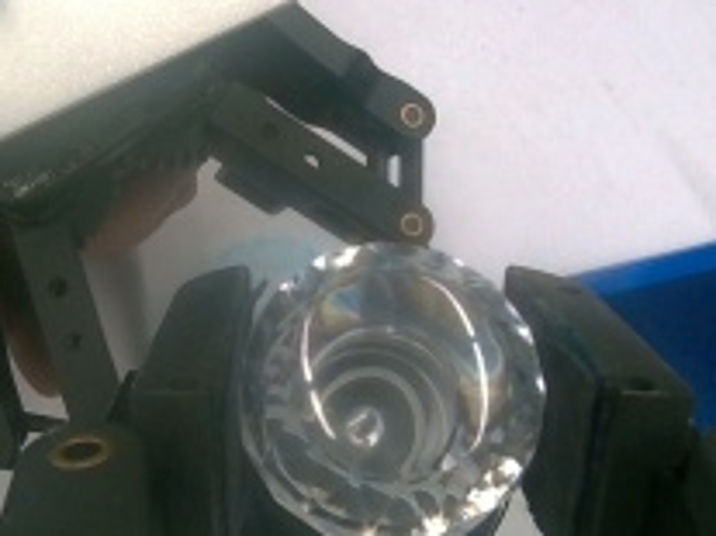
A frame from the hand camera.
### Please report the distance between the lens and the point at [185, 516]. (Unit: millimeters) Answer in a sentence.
I'd estimate 74 mm.

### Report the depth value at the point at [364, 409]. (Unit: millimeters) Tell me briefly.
Roughly 85 mm.

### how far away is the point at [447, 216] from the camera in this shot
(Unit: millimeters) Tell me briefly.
Roughly 272 mm.

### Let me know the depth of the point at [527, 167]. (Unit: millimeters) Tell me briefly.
Depth: 287 mm.

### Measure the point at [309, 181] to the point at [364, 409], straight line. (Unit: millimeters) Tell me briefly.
Close to 71 mm.

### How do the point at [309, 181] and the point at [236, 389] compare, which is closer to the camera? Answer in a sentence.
It looks like the point at [236, 389] is nearer.

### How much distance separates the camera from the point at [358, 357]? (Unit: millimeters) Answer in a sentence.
It's 87 mm away.

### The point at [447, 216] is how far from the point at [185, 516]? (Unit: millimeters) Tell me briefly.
208 mm or so.

